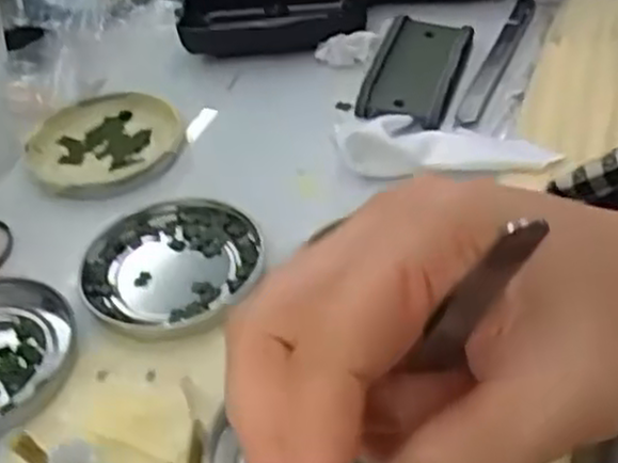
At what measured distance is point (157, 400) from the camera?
0.270 m

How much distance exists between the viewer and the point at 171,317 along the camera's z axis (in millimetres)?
340

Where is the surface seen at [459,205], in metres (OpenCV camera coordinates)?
(0.032, -0.006, 0.174)

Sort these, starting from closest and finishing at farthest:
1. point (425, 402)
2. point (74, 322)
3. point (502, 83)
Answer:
1. point (425, 402)
2. point (74, 322)
3. point (502, 83)

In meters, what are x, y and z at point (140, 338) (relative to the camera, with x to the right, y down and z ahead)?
(-0.068, 0.043, 0.333)

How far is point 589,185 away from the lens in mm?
239

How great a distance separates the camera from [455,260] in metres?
0.170

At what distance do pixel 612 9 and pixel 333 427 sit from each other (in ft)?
1.361

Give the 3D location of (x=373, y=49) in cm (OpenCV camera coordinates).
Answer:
(3.6, -10.3, 46.1)

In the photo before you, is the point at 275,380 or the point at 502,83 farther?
the point at 502,83

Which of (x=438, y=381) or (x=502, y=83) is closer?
(x=438, y=381)

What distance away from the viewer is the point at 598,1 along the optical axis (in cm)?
49.3

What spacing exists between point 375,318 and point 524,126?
0.897 feet

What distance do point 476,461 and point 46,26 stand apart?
0.416 meters

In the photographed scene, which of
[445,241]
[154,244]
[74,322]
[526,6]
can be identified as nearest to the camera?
[445,241]

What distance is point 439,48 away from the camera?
448mm

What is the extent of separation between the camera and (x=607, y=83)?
437 mm

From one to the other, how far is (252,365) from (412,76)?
0.282 meters

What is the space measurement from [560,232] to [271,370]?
0.244ft

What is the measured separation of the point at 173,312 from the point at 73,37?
8.82 inches

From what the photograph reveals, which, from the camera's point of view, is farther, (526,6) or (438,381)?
(526,6)

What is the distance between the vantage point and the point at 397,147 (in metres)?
0.381

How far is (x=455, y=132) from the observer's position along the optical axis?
404 mm
